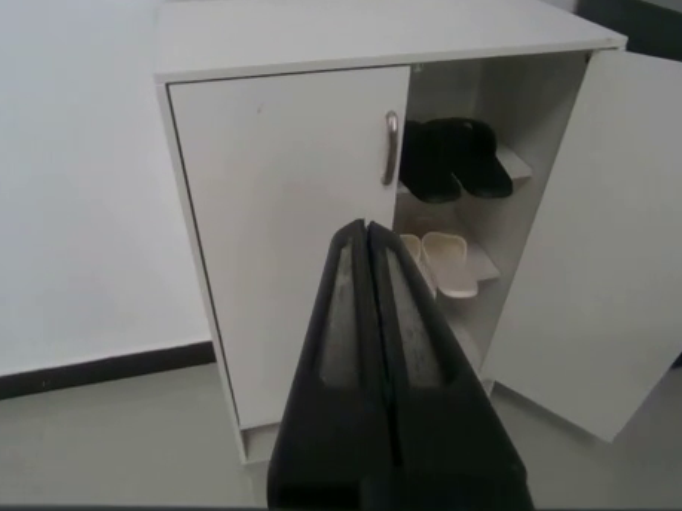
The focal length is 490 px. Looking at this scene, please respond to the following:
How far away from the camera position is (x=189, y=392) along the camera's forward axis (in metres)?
0.996

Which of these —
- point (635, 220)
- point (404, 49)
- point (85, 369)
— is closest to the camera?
point (404, 49)

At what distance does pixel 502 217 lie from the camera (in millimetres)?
789

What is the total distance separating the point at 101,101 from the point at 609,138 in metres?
0.661

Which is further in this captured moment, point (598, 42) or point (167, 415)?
point (167, 415)

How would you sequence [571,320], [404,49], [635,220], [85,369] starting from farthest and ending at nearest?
[85,369], [571,320], [635,220], [404,49]

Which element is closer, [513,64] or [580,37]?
[580,37]

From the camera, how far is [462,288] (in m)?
0.775

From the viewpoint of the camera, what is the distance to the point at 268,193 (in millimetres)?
518

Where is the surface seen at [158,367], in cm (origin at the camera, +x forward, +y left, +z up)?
(101.2, 38.5, -23.6)

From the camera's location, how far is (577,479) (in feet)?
3.068

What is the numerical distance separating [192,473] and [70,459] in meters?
0.233

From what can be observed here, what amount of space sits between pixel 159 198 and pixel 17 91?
23.8 centimetres

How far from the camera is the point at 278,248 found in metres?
0.571

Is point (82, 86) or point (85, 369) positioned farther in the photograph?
point (85, 369)

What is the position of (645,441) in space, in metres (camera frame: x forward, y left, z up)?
(1.002, -0.619, -0.380)

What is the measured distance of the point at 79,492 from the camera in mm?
854

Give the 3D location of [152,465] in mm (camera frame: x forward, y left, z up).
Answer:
(895, 353, -393)

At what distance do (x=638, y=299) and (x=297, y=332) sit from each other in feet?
1.505

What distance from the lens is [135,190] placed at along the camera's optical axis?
0.766 metres

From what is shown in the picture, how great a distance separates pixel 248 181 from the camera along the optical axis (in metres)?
0.503

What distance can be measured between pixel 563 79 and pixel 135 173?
61.4 cm

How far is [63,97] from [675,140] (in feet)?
2.496
